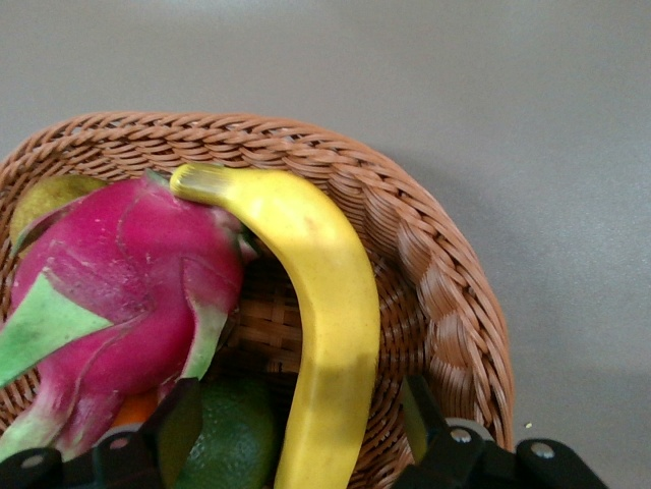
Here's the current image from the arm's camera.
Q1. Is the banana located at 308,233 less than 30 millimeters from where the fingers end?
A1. No.

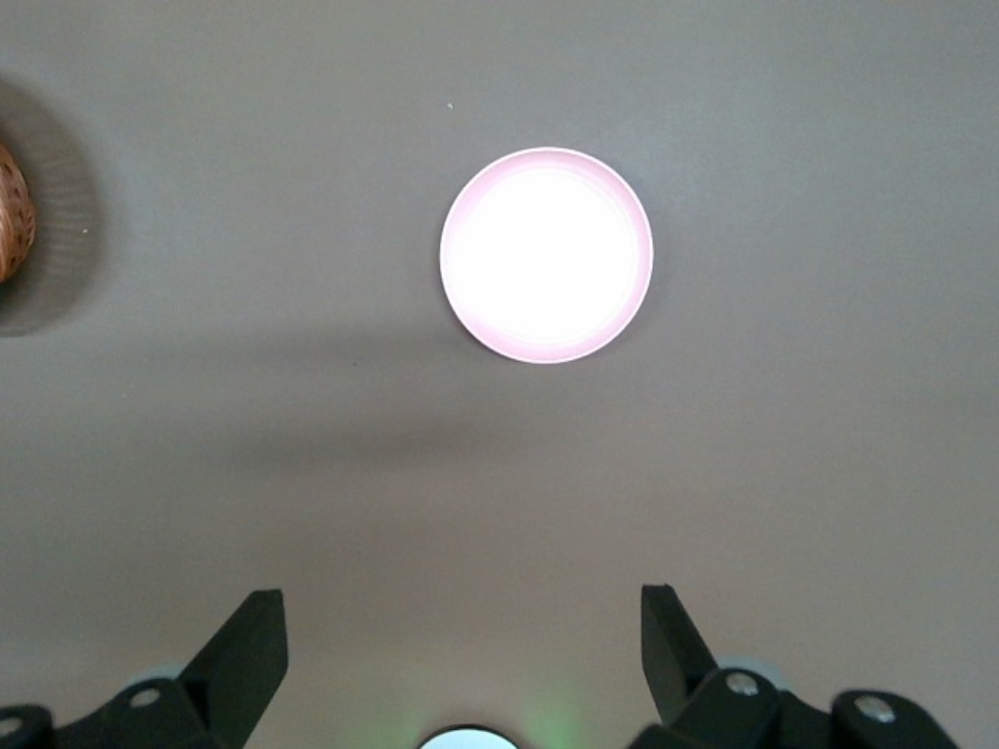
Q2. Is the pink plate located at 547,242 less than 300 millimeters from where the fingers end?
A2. No.

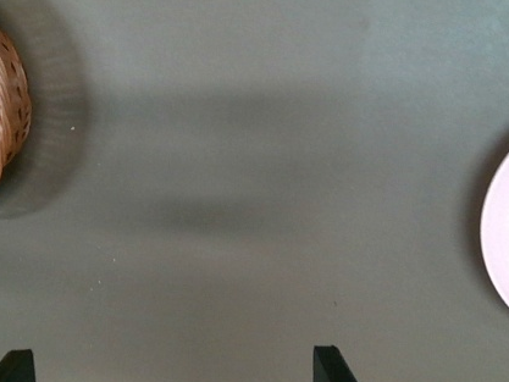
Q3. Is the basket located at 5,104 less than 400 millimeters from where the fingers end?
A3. Yes.

